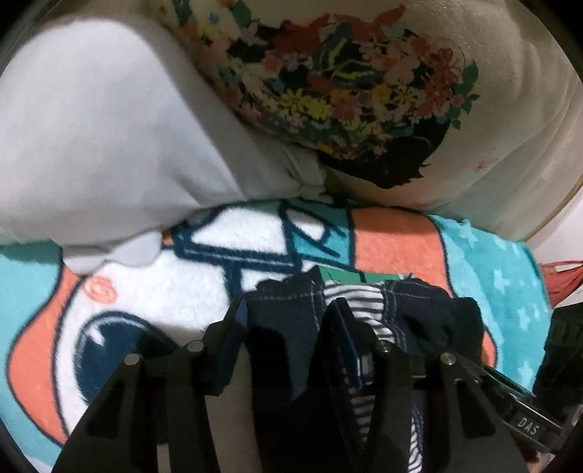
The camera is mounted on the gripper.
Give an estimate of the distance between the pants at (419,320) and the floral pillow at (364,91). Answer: Roughly 13.3 cm.
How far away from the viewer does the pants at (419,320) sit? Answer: Roughly 11.0 cm.
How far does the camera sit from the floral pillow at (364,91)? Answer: Roughly 9.6 cm.
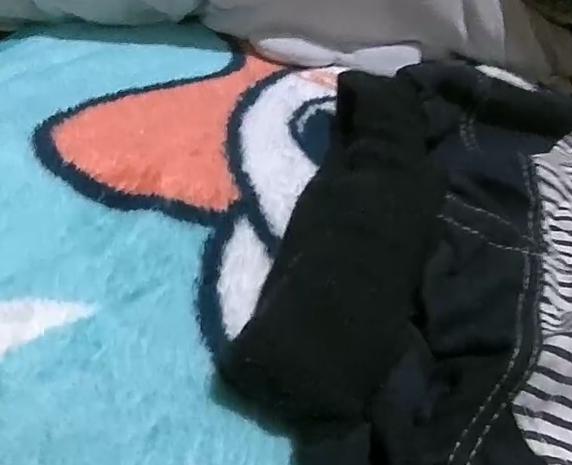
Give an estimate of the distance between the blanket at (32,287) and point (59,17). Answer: Roughly 23.4 cm.
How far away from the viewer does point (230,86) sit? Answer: Roughly 24.3 cm.
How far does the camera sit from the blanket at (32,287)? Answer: Roughly 13.4 cm.
